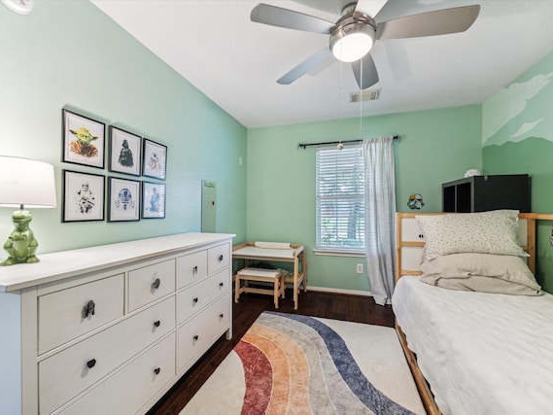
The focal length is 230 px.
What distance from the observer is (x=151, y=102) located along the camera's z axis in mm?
1884

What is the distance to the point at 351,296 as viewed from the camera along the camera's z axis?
3.27 meters

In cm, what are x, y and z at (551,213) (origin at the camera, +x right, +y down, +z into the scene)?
(222, 5, 197)

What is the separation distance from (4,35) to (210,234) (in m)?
1.68

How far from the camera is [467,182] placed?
8.07ft

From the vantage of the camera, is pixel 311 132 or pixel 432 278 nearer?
pixel 432 278

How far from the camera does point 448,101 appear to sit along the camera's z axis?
2.89 meters

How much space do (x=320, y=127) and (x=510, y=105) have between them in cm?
201

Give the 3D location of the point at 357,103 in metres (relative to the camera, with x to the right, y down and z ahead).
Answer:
(0.99, -1.28, 2.91)

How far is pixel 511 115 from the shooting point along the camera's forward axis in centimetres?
243

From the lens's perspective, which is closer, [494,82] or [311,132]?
[494,82]

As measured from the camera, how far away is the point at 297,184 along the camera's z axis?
358 cm

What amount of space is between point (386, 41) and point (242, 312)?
2.95m

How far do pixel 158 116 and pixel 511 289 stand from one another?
2.94 meters

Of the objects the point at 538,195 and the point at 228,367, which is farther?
the point at 538,195

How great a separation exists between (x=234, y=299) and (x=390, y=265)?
6.85 feet

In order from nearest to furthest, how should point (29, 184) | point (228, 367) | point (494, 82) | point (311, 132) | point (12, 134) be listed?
point (29, 184) → point (12, 134) → point (228, 367) → point (494, 82) → point (311, 132)

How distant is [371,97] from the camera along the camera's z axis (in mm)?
2749

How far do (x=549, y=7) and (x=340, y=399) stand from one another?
2802mm

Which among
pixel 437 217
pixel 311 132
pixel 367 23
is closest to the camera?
pixel 367 23

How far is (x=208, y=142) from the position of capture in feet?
8.84

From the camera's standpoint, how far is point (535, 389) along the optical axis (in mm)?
814

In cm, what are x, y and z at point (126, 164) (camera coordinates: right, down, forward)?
(-112, -32, 169)
